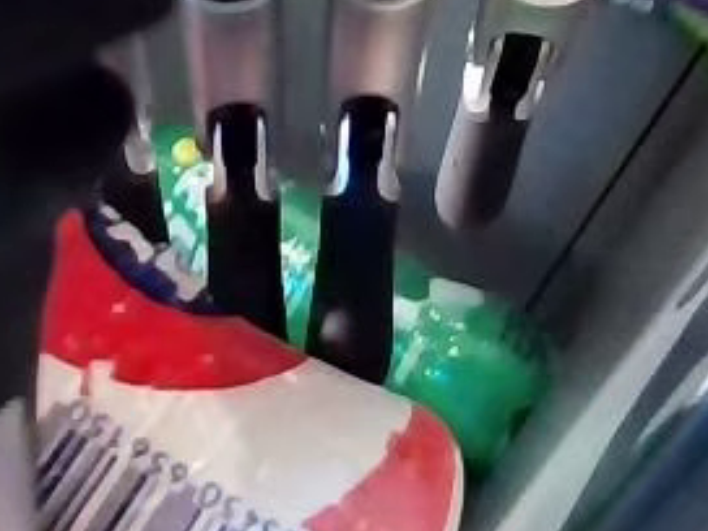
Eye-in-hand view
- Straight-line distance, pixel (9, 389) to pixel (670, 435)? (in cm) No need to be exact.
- 8 cm
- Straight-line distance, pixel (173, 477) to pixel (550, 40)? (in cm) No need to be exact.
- 9 cm
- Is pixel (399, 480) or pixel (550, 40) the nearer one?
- pixel (399, 480)
